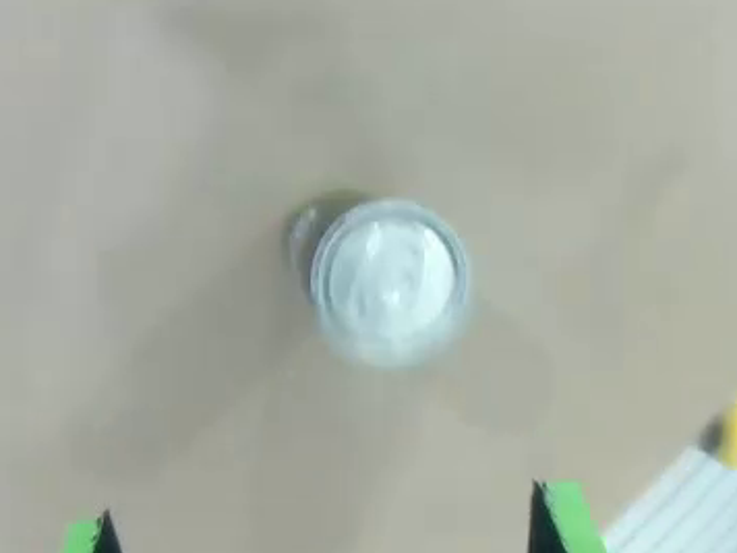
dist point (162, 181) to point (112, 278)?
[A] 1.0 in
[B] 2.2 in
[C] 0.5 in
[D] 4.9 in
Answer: [B]
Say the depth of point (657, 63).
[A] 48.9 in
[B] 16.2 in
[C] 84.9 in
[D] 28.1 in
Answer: [B]
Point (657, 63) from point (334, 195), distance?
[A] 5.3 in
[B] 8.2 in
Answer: [B]
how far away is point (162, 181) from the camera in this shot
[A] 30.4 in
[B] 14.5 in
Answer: [B]
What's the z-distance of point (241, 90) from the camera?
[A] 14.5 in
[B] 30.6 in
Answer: [A]
